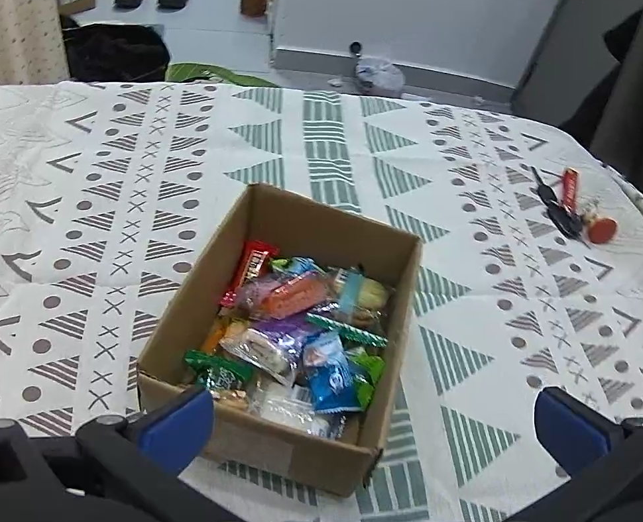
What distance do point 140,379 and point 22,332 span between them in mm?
188

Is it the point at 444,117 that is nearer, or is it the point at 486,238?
the point at 486,238

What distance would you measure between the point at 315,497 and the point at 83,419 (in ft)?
0.609

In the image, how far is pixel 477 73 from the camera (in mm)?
1677

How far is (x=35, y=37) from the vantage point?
29.95 inches

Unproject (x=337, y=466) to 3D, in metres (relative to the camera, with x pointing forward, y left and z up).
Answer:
(0.275, -0.008, -0.121)

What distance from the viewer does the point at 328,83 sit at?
1583mm

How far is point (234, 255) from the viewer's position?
0.420 m

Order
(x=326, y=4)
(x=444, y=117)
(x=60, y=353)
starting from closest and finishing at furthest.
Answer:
(x=60, y=353) < (x=444, y=117) < (x=326, y=4)

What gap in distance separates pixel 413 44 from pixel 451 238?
1.292 metres

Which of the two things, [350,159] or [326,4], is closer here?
[350,159]

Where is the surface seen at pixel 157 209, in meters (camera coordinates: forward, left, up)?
(0.504, 0.175, 0.055)

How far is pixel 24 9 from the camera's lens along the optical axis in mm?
698

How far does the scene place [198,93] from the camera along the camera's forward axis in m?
0.648

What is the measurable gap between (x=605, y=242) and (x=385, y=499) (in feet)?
1.507

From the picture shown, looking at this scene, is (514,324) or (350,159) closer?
(514,324)

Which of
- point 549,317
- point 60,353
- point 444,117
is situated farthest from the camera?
point 444,117

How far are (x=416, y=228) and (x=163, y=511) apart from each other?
1.651 feet

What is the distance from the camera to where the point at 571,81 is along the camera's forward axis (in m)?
1.387

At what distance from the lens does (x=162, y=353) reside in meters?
0.305

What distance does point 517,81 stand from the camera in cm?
169.5

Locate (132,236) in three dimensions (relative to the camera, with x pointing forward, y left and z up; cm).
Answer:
(47.6, 19.2, 2.6)

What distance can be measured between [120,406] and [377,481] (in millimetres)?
205
